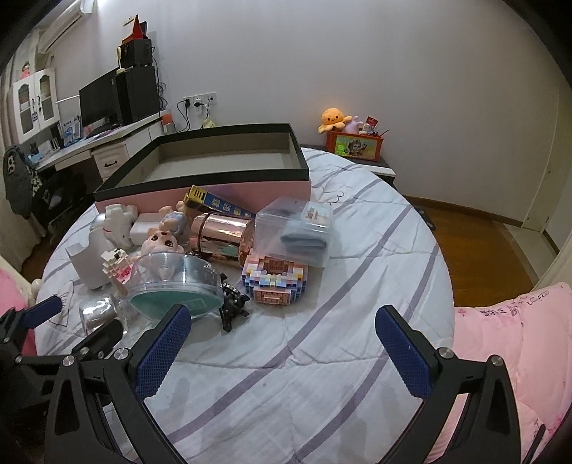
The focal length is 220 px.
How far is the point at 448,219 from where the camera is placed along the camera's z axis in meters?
1.498

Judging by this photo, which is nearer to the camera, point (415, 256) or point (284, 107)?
point (415, 256)

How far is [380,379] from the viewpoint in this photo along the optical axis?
0.390ft

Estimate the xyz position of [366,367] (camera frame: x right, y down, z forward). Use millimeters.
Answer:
(58, 84, 127)

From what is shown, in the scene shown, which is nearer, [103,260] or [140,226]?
[103,260]

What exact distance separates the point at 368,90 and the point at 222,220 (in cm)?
144.9

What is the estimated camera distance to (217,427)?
0.097m

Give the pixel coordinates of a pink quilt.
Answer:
[518, 339]

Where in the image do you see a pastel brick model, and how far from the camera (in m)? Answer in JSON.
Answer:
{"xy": [275, 278], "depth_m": 0.162}

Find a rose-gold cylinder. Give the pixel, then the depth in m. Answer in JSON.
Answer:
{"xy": [222, 236], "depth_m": 0.181}

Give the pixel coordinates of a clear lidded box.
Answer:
(297, 232)

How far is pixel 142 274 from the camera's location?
0.130 m

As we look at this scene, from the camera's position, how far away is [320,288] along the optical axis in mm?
178

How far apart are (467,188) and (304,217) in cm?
213.1

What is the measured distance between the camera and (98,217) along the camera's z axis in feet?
0.647

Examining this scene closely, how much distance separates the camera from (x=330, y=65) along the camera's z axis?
3.254ft

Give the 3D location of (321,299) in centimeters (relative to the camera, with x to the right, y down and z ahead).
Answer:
(3.2, 4.3, 17.1)

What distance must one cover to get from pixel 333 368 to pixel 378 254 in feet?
0.405

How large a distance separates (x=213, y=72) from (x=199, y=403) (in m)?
1.581

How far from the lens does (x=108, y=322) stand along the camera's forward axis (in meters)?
0.115

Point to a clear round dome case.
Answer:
(175,286)

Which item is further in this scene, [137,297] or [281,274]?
[281,274]
